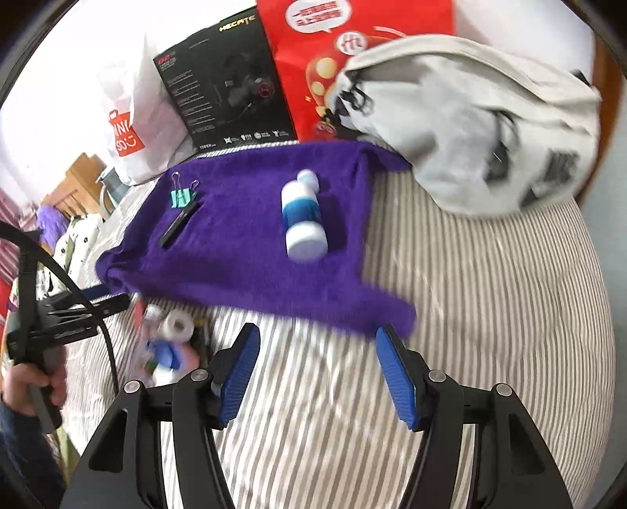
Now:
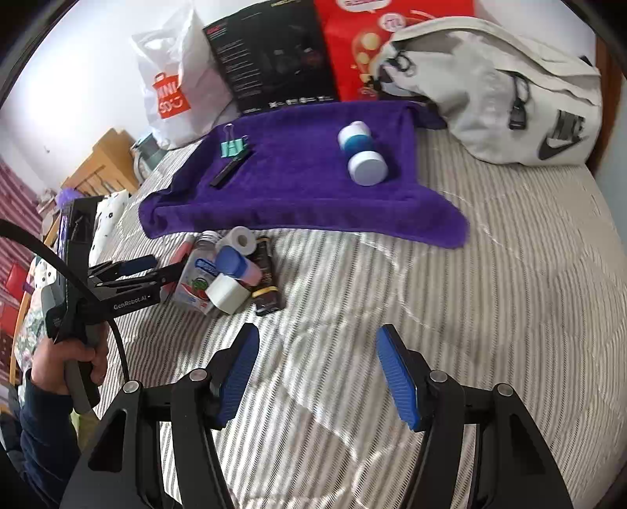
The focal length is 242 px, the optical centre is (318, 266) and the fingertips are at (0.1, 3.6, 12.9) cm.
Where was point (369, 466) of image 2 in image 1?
out of view
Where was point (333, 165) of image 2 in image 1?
[274, 230]
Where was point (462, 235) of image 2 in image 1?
[407, 329]
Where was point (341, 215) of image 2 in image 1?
[276, 301]
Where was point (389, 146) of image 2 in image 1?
[340, 203]
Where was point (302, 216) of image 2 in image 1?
[238, 298]
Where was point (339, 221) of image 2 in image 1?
[274, 307]
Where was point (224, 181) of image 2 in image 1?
[171, 240]
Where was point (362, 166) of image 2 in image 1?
[297, 247]
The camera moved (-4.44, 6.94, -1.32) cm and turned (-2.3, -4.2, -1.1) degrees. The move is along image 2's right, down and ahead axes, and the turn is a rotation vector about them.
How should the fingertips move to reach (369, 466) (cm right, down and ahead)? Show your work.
Same point in image 1: out of view, so can't triangulate
Depth by eye ≈ 12.2 cm
Right of the camera ≈ 3.6 cm
Down from the camera ≈ 14.0 cm
Offset = (right, down, depth) - fingertips = (3.6, 14.0, 12.2) - (0.1, 3.6, 12.9) = (3.5, 10.4, -0.7) cm
Between the fingers? no
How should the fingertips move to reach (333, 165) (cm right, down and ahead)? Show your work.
Same point in image 1: (274, 230)
Lens distortion: too large to triangulate
Depth by eye ≈ 26.6 cm
Right of the camera ≈ 1.7 cm
Down from the camera ≈ -11.9 cm
Offset = (right, down, depth) - fingertips = (1.7, -11.9, 26.6) - (0.1, 3.6, 12.9) = (1.6, -15.5, 13.7) cm
Between the fingers? no
